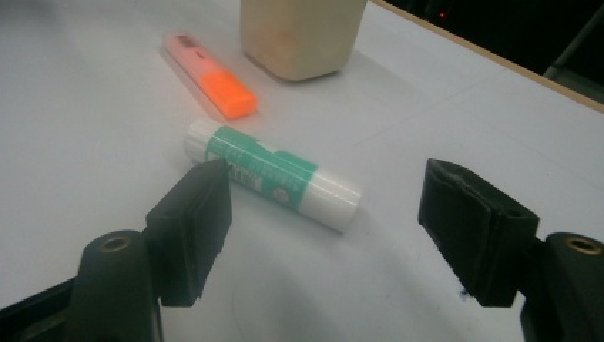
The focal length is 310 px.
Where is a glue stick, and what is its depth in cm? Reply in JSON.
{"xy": [275, 174], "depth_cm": 15.2}
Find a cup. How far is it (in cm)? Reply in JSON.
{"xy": [302, 36], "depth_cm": 22.5}
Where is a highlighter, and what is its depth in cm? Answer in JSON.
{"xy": [211, 76], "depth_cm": 21.8}
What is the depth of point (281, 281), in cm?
13.7
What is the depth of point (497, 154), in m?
0.236
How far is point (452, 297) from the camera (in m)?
0.145
